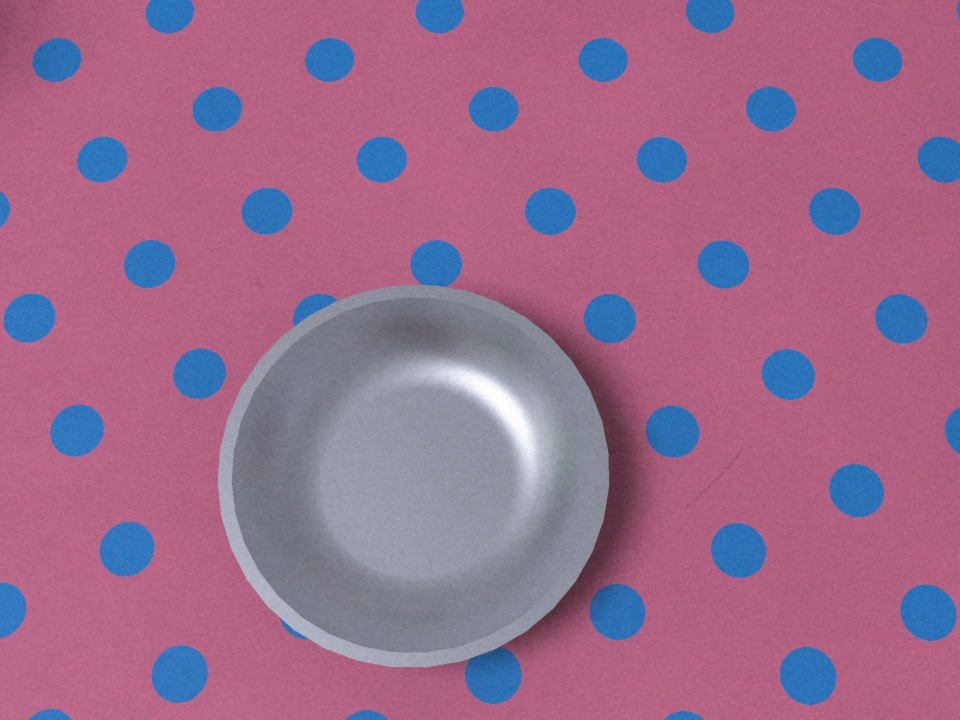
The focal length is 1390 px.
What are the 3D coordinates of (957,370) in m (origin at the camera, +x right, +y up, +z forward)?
(0.110, -0.002, 0.322)

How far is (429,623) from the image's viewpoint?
29.7 cm

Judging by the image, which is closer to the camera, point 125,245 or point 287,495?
point 287,495

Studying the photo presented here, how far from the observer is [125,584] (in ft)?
1.012

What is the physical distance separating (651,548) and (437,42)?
0.448 ft

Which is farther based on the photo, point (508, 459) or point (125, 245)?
point (125, 245)

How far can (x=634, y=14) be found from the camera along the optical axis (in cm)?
35.1

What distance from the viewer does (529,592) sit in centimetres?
29.5

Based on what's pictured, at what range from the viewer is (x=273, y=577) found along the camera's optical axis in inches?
11.59

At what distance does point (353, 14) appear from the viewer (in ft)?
1.152

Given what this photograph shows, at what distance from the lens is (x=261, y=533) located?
0.984ft

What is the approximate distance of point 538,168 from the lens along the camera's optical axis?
0.338 metres

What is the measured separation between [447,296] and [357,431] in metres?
0.037

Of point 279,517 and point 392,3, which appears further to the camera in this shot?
point 392,3

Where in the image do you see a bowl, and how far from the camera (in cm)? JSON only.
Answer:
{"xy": [413, 476], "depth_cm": 31.1}

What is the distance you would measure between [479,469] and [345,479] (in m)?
0.030

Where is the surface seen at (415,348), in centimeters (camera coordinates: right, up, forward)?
(-1.5, 0.3, 31.7)

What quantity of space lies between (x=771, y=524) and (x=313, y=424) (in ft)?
0.345
